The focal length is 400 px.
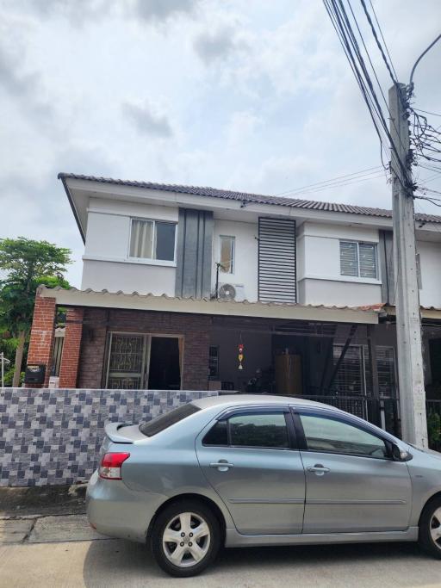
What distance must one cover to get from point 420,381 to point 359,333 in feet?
16.5

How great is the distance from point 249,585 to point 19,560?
2.07 meters

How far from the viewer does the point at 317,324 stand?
8289 mm

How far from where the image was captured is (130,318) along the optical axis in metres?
9.39

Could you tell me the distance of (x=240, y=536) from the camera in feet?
11.2

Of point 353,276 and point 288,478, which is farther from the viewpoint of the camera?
point 353,276

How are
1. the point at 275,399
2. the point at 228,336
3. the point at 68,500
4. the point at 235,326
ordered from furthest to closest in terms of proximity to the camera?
the point at 228,336 > the point at 235,326 > the point at 68,500 > the point at 275,399

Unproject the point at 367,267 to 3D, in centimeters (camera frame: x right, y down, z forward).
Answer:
(413, -75, 1117)

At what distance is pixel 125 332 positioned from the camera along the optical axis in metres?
9.46

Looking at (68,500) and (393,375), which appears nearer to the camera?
(68,500)

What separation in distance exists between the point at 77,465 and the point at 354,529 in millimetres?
3735

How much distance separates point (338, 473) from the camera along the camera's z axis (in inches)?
142

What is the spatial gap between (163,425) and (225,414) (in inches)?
23.2

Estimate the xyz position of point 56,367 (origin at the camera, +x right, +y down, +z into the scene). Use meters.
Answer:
(-5.05, 2.25, 12.23)

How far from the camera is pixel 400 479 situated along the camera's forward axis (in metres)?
3.73

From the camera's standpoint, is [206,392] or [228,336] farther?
[228,336]

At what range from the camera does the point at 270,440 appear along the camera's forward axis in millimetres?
3703

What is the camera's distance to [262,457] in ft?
11.7

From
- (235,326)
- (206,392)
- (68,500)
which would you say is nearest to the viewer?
(68,500)

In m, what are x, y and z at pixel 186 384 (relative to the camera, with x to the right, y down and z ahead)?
(-0.79, 2.09, 9.18)

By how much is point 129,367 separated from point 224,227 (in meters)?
4.45

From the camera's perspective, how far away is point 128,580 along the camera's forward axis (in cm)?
320

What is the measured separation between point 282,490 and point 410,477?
1277mm
